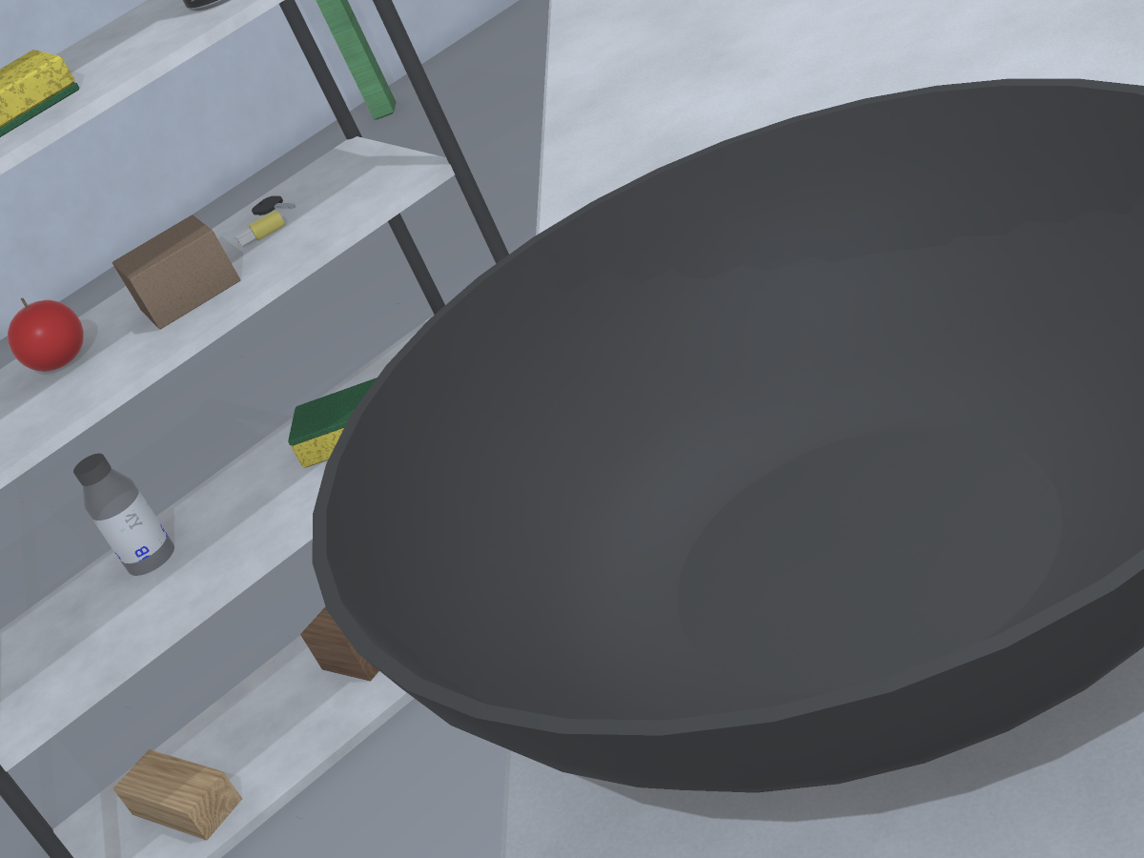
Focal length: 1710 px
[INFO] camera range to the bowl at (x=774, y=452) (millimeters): 383
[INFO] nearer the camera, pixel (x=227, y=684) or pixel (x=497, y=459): pixel (x=497, y=459)
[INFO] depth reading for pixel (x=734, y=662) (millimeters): 333
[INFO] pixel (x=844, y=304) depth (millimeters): 396
